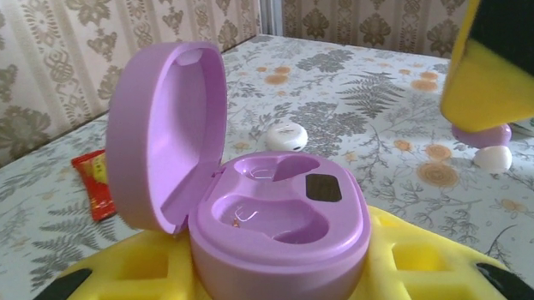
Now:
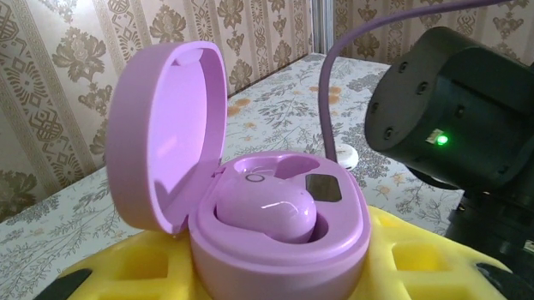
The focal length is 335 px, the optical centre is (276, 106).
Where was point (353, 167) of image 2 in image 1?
[302, 147]
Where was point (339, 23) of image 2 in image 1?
[287, 3]
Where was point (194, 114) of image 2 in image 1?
moved
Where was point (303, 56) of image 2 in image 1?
[251, 37]
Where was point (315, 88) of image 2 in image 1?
[263, 69]
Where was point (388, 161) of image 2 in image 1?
[340, 139]
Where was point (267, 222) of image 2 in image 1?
moved
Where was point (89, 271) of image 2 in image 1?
on the gripper
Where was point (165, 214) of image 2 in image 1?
on the gripper
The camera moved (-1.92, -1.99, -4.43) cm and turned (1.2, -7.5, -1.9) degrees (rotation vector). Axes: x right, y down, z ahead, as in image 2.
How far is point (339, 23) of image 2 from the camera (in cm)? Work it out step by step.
Match in image 1: (287, 3)
Lens distortion: small
Without the rotation = (287, 3) rotated by (-1.2, 7.5, 1.9) degrees = (334, 10)
Shift in y = 10 − 23 = -13 px
Pixels from centre = 10 − 106 = -96 px
Depth = (focal length × move down − pixels from centre × move ahead) ÷ shift = (335 × (-1.99) − (-96) × (-4.43)) ÷ (-13) = (-666.65 − 425.28) ÷ (-13) = -1091.93 ÷ (-13) = 84.0 cm
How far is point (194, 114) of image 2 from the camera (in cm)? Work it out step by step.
Match in image 1: it moved, so can't triangulate
Depth ≈ 9.8 cm
